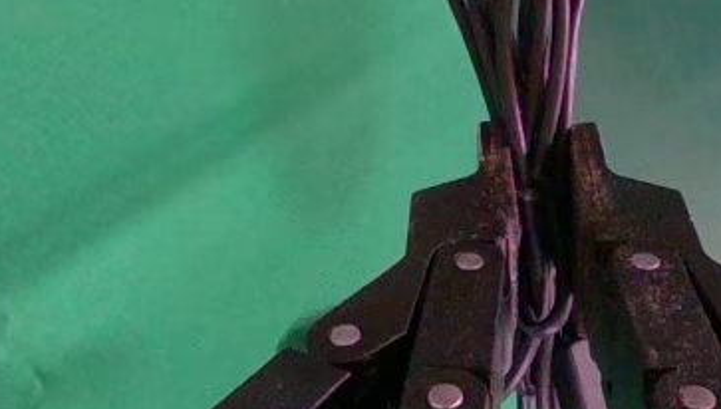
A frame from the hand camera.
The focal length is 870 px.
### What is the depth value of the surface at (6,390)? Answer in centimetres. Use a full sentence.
From the lens, the surface at (6,390) is about 36.1 cm away.

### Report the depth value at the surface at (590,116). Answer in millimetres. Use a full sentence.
The surface at (590,116) lies at roughly 455 mm from the camera.

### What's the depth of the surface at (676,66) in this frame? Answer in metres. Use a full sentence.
The surface at (676,66) has a depth from the camera of 0.477 m.

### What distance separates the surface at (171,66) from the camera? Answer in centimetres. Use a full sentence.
The estimated depth of the surface at (171,66) from the camera is 40.5 cm.

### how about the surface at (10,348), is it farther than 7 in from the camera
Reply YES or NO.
YES

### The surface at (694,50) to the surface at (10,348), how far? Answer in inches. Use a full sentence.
The straight-line distance between the surface at (694,50) and the surface at (10,348) is 14.9 in.

